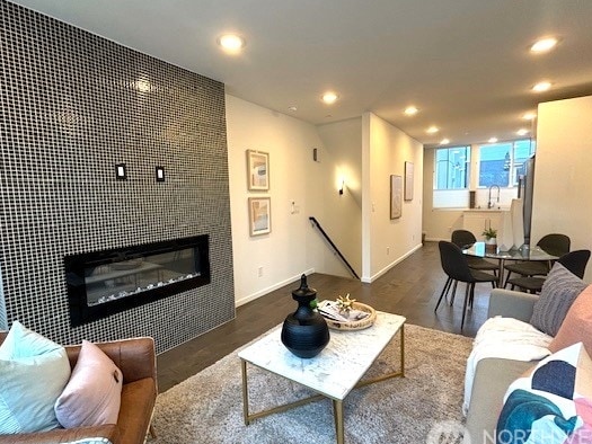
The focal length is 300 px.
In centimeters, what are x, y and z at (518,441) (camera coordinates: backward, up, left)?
(-86, -63, -63)

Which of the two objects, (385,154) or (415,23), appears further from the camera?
(385,154)

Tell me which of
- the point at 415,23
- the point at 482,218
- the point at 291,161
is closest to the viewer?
the point at 415,23

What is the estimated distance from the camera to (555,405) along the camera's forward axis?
0.85 meters

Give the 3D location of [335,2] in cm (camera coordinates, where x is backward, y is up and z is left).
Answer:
(-183, 133, -24)

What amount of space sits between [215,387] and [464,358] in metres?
1.89

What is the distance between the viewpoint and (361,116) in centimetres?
445

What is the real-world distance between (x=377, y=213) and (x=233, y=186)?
2376mm

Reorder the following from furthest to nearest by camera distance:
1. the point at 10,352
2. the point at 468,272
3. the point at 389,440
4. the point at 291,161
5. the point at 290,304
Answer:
1. the point at 291,161
2. the point at 290,304
3. the point at 468,272
4. the point at 389,440
5. the point at 10,352

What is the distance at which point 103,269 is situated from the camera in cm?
222

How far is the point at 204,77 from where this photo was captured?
9.48 feet

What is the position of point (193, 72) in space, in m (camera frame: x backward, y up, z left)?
(-2.78, 1.40, 0.97)

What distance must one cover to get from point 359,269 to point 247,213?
8.15 ft

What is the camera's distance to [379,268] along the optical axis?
491 cm

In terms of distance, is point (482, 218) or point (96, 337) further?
point (482, 218)

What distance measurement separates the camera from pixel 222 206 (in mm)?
3138

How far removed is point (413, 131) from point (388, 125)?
106cm

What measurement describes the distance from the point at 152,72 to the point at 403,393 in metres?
3.07

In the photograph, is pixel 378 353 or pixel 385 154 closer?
pixel 378 353

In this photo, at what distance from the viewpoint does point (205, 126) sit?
2.93m

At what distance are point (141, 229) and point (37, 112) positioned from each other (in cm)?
101

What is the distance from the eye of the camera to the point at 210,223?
3.02 m

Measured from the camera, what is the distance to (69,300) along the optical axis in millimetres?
1996
